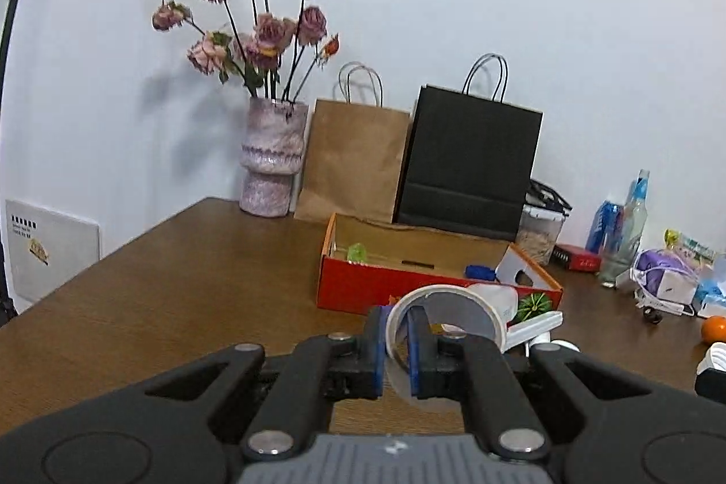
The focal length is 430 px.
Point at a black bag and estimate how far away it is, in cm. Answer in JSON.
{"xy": [465, 177], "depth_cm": 85.1}
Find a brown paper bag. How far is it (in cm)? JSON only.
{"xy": [357, 143], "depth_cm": 87.8}
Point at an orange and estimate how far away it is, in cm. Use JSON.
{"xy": [717, 326], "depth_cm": 58.1}
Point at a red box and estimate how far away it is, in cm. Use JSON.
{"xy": [363, 285], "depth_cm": 51.9}
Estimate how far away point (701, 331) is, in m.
0.613
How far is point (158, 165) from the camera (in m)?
0.930
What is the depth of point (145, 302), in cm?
42.6
